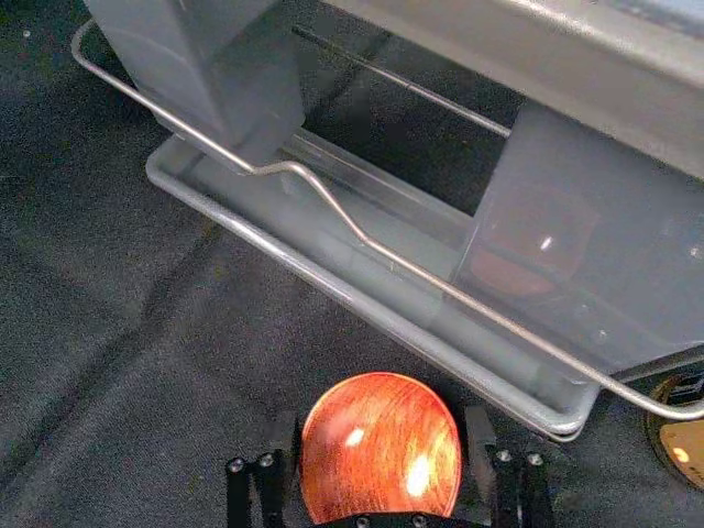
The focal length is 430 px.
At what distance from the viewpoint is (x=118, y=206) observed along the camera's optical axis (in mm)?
231

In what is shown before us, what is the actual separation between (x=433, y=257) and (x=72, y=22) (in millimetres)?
286

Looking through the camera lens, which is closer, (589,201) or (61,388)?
(589,201)

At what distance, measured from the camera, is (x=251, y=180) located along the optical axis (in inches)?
9.00

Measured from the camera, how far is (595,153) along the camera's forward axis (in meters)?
0.07

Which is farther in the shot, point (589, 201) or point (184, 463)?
point (184, 463)

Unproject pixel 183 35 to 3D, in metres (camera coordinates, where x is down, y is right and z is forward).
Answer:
(-0.066, -0.048, 0.123)

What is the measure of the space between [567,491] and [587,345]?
0.09m

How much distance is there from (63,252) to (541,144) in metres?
0.23

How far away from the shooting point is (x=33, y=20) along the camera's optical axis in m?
0.29

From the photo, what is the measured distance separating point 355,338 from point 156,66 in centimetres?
13.4

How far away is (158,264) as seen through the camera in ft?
0.71

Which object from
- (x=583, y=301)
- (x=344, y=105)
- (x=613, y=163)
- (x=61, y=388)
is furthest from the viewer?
(x=344, y=105)

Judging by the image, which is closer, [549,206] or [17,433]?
[549,206]

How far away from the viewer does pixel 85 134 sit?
25.0 cm

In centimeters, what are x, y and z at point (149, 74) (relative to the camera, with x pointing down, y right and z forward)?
(-7.0, -7.4, 15.7)

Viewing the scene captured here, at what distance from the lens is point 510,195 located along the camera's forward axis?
9.5cm

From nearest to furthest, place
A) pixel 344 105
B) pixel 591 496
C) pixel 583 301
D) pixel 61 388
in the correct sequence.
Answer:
pixel 583 301 → pixel 591 496 → pixel 61 388 → pixel 344 105

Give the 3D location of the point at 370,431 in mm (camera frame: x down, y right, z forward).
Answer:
(63, 7, 162)

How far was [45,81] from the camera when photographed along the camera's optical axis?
0.27 metres

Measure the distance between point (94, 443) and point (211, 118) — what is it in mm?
149

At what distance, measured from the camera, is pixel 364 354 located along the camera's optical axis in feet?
0.65

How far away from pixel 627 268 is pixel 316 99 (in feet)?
0.70
